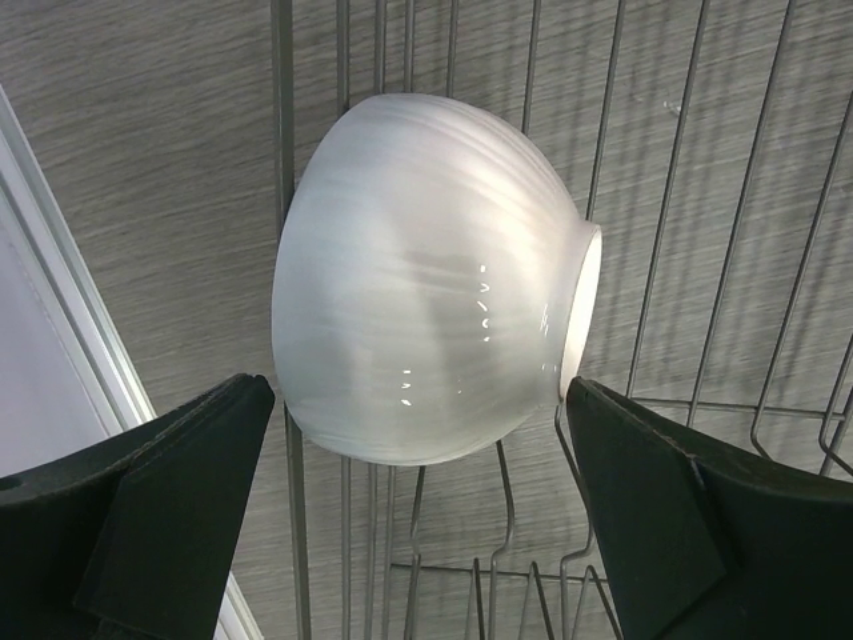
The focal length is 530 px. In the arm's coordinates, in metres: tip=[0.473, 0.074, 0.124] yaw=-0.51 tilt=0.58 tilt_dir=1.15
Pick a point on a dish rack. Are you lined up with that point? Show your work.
Dish rack: at (552, 599)
Going straight down, the gripper lands at: (415, 386)
Error right in the image: about 0.073 m
Error up in the image: about -0.185 m
Image right, in the arm's axes = (cos(yaw), sin(yaw)) = (cos(-0.51), sin(-0.51)) = (0.873, -0.488)
Image up, in the arm's axes = (-sin(yaw), cos(yaw)) = (0.488, 0.873)
Move = error right * image right + error up * image up = 0.073 * (0.873, -0.488) + (-0.185) * (0.488, 0.873) = (-0.027, -0.197) m
Goal = tip + move = (0.473, 0.074) + (-0.027, -0.197) = (0.446, -0.123) m
Distance to move = sqrt((-0.027)^2 + (-0.197)^2) = 0.199 m
Lined up (within 0.02 m)? 0.199 >= 0.02, so no
